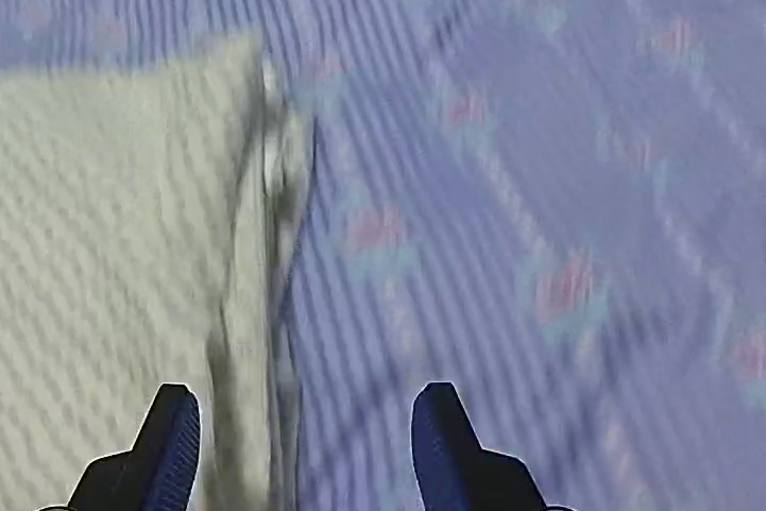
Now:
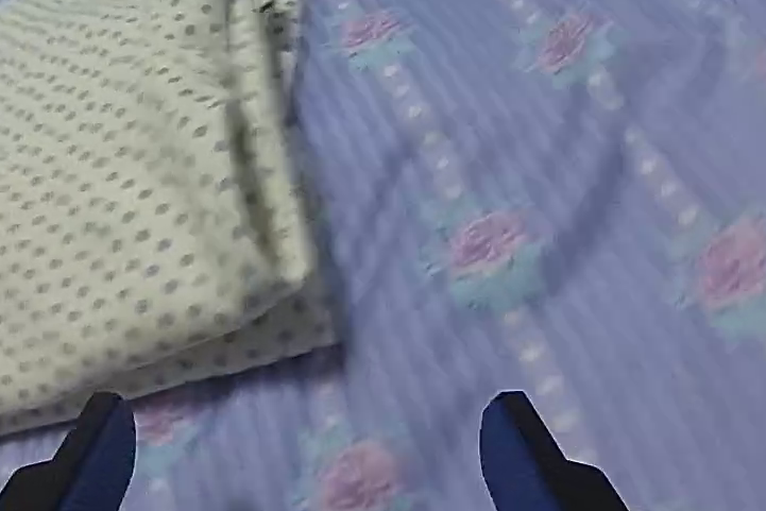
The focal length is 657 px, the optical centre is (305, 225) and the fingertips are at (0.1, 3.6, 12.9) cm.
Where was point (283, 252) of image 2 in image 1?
[251, 474]
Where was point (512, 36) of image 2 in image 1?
[514, 264]
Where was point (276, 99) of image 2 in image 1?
[266, 306]
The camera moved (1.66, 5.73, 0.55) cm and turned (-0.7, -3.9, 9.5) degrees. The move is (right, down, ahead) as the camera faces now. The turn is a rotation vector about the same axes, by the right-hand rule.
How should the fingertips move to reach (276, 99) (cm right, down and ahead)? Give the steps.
Match in image 1: (266, 306)
Lens distortion: small
Corrected for the turn = (266, 306) rotated by (0.7, 3.9, -9.5) degrees = (324, 299)
Parallax in y = 299 - 99 = 200 px
Pixels from centre = 299 - 225 = 74 px
Depth = (focal length · move down - pixels from centre · move ahead) / parallax = (657 · 5.73 - 74 · 0.55) / 200 = (3764.61 - 40.7) / 200 = 3723.91 / 200 = 18.6 cm
Right of the camera = (x - centre x) · depth / focal length = (276 - 305) · 18.6 / 657 = -0.8 cm
Down from the camera = (y - centre y) · depth / focal length = (99 - 225) · 18.6 / 657 = -3.6 cm
From the fingertips = (right, down, depth) - fingertips = (-0.8, -3.6, 18.6) - (0.1, 3.6, 12.9) = (-0.9, -7.2, 5.7) cm
Would closing now pinch that exact spot? no
